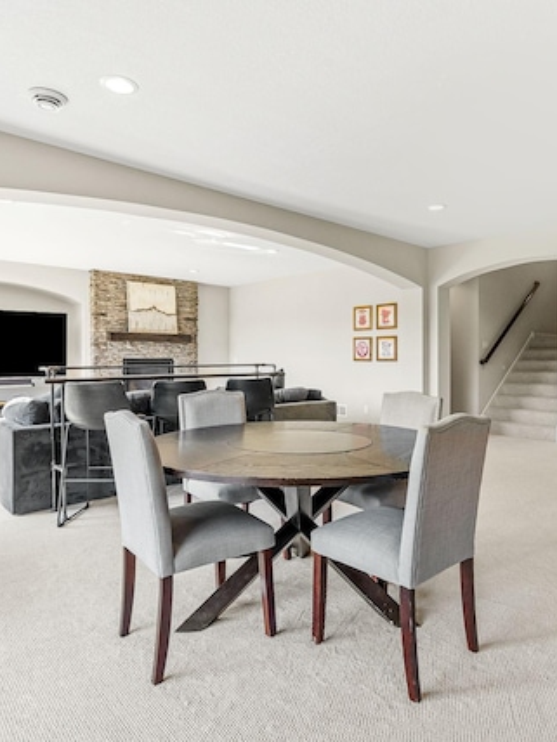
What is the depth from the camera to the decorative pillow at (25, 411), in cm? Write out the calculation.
Edges: (0, 412), (50, 412)
Physical size across the view: about 37.5 cm
Size in the image = 50 - 0 = 50 px
Focal length: about 510 px
Depth = focal length * physical size / size in the image = 510 * 37.5 / 50 = 382.5 cm
